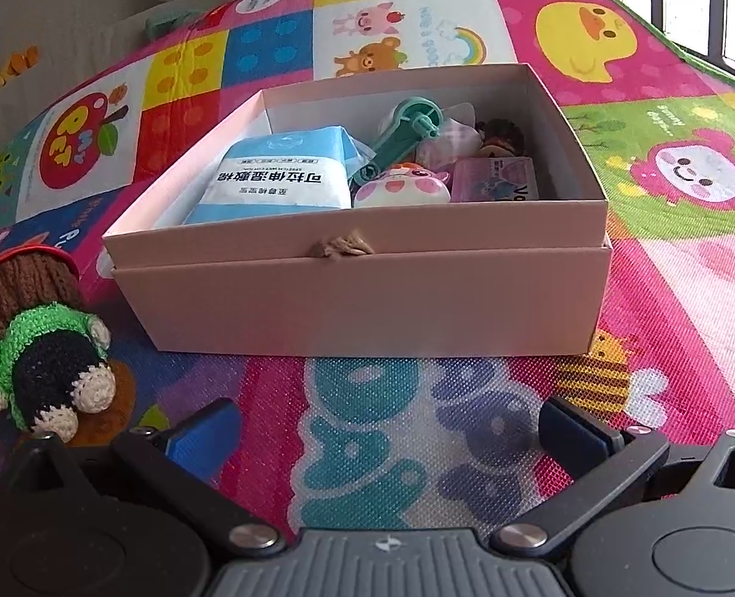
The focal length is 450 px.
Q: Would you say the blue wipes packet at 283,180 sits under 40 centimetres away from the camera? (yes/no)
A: yes
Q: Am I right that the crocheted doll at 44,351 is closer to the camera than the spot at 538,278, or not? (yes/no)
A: no
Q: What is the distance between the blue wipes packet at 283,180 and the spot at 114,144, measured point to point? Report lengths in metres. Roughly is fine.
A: They're about 0.36 metres apart.
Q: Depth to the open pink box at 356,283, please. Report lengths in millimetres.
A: It's 158 millimetres away.
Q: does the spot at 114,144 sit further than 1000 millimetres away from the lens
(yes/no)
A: no
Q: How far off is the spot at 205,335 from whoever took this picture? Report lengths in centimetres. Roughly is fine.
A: Roughly 19 centimetres from the viewpoint.
